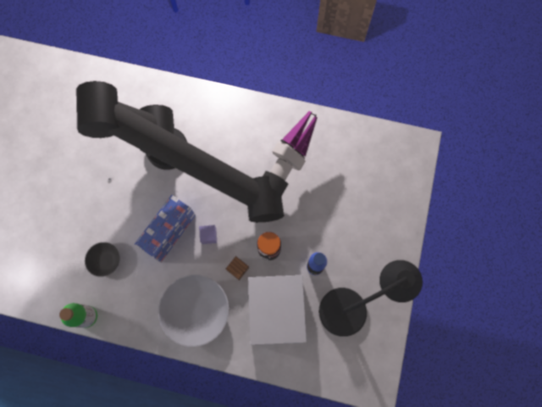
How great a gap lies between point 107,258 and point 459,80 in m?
1.97

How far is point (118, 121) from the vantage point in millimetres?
1183

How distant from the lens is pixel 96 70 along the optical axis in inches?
61.55

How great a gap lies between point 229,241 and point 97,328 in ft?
1.40

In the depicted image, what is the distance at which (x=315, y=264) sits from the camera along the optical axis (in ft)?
4.17

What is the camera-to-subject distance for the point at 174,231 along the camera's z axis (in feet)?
4.40

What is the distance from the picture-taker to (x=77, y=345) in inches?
87.36

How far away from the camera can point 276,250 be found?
1.31 m

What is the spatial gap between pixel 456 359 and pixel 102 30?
7.749ft

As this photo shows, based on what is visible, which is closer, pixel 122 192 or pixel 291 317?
pixel 291 317

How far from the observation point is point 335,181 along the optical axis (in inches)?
57.62

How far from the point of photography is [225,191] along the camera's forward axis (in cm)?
129.7

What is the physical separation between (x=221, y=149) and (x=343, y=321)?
23.80 inches

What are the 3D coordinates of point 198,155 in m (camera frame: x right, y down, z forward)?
(-0.181, -0.120, 1.256)

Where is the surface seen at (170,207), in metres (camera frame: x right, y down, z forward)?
(-0.271, 0.010, 1.353)

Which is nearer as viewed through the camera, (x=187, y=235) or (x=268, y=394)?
(x=187, y=235)

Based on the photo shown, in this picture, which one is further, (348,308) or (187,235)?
(187,235)
